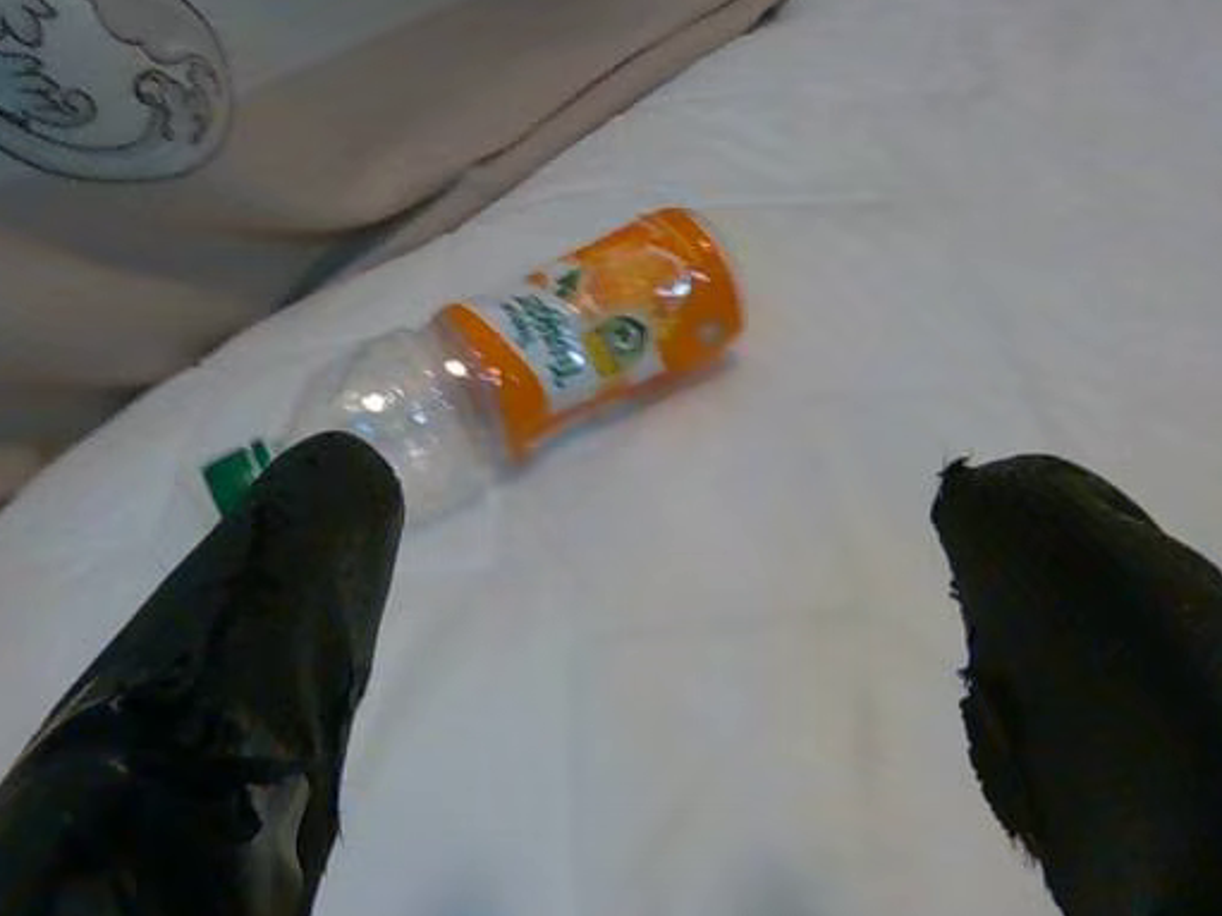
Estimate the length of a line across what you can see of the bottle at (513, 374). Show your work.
Actual size ≈ 5.0 cm
Opposite edges: (476, 300), (545, 439)
Size in the image = √((545 − 476)² + (439 − 300)²) = 155 px
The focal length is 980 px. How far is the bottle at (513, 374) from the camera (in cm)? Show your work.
Distance from the camera = focal length × actual size ÷ size in the image = 980 × 5.0 ÷ 155 = 31.6 cm
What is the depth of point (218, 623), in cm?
6.9
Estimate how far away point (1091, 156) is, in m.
0.445
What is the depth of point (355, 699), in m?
0.084
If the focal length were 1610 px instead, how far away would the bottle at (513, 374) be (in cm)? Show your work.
Distance from the camera = focal length × actual size ÷ size in the image = 1610 × 5.0 ÷ 155 = 51.9 cm
